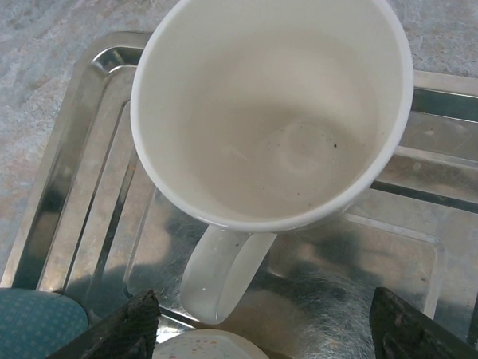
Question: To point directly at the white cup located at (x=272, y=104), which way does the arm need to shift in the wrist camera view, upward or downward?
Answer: up

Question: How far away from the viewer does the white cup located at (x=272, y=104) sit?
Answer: 15.0 cm

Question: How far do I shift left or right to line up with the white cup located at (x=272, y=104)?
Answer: right 0.4 cm

